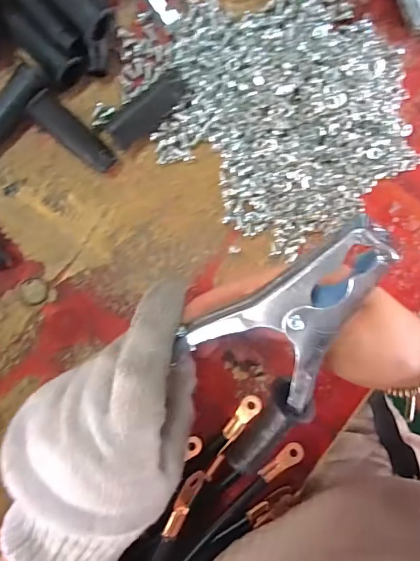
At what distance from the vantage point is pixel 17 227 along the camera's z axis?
1.019 feet

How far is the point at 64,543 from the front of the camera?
0.214 m

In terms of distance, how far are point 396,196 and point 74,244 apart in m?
0.244

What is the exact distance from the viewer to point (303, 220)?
0.330 metres

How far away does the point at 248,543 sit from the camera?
0.794 feet

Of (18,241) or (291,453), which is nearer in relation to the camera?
(18,241)

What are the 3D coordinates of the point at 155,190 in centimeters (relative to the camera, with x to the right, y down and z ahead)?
(-3.8, -6.4, 31.9)

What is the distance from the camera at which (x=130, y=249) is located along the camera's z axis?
0.322 meters

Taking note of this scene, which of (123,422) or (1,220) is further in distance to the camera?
(1,220)

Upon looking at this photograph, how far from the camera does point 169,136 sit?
0.315 m

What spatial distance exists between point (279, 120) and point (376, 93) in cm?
7.7

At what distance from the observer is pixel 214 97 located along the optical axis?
1.016 feet

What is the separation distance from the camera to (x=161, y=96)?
30.3cm

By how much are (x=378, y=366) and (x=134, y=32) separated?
264mm

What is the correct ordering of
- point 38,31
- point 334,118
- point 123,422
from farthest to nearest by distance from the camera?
1. point 334,118
2. point 38,31
3. point 123,422

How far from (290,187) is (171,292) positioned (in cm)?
15.7

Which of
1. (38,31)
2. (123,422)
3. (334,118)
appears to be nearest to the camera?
(123,422)

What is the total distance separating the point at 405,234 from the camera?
1.151ft

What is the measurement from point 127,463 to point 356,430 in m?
0.326

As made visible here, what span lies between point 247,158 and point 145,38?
0.107 meters

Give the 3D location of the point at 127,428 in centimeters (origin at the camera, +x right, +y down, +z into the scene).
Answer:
(-3.5, 6.2, 19.0)

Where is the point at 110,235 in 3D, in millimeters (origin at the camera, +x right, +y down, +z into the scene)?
(-71, -32, 320)
